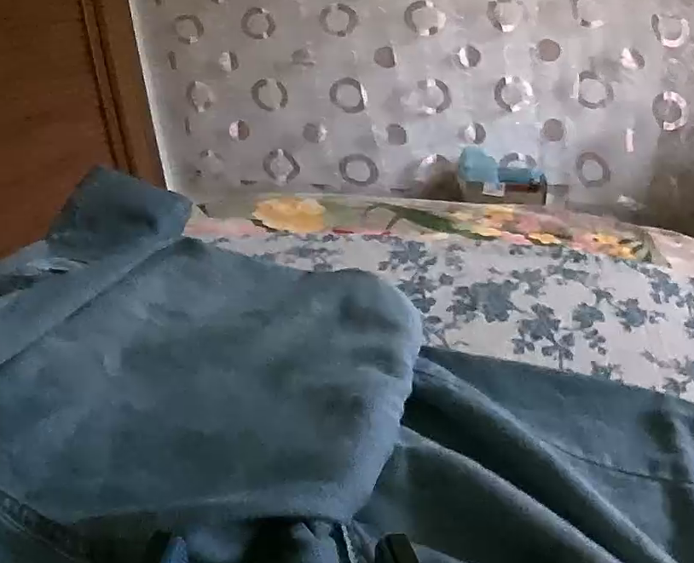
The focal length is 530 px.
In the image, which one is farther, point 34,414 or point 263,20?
point 263,20

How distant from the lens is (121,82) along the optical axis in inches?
51.70

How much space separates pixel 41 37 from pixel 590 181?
6.441ft

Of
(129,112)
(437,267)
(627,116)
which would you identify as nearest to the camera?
(437,267)

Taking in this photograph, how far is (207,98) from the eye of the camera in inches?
90.44

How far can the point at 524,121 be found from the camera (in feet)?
6.713

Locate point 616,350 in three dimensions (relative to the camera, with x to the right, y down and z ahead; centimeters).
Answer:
(19.6, 3.8, 35.0)

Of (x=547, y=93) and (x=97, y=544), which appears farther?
(x=547, y=93)

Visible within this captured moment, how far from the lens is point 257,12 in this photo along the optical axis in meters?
2.080

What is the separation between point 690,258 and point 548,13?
115.5cm

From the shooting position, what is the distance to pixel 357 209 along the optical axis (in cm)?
149.3

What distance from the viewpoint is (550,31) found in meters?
1.853

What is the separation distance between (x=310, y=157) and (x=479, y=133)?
729 millimetres

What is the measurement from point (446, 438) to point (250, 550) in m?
0.117

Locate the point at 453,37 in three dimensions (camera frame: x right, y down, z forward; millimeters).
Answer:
(441, -1006, 1968)

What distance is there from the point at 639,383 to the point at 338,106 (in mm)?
2053

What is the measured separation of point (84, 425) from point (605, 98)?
2.208 meters

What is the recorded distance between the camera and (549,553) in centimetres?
16.9

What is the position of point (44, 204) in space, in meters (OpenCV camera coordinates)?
(-0.664, -0.211, 1.064)

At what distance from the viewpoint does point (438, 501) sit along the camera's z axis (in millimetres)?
196

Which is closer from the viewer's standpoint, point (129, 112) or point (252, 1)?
point (129, 112)

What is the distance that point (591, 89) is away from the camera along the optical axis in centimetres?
189.9

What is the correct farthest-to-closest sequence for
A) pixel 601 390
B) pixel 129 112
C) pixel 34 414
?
pixel 129 112
pixel 601 390
pixel 34 414
